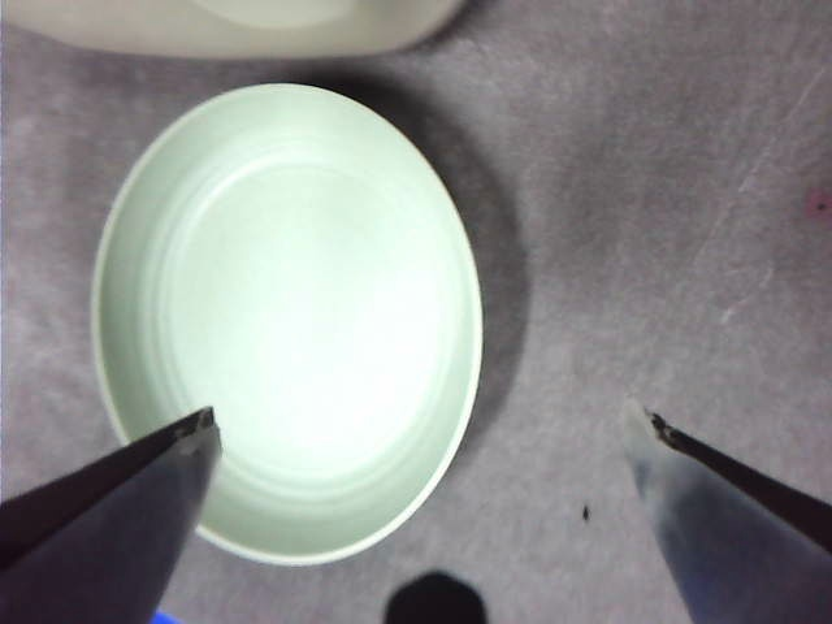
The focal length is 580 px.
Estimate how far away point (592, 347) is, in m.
0.219
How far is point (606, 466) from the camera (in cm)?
21.9
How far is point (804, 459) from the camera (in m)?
0.194
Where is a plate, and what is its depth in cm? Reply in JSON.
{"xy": [280, 320], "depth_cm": 26.7}
